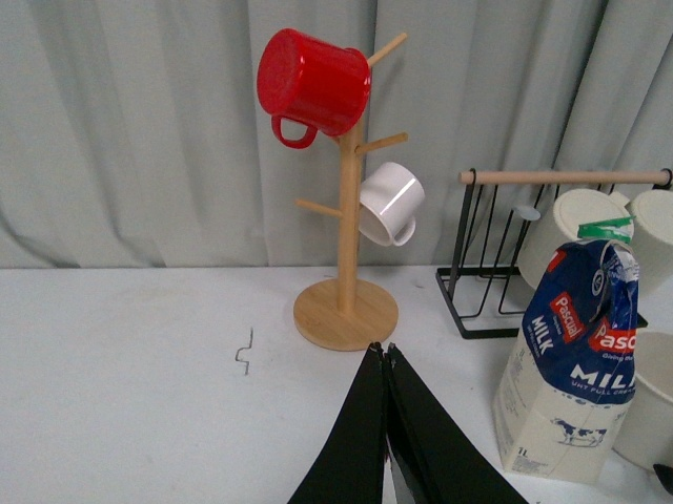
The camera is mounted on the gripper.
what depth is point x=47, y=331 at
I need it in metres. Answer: 0.489 metres
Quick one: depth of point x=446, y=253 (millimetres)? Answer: 601 millimetres
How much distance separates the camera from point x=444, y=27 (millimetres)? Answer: 410 millimetres
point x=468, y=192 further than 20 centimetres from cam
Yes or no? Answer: yes
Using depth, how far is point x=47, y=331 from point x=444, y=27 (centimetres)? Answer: 55.0 centimetres
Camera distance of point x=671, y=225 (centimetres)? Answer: 40.5 centimetres
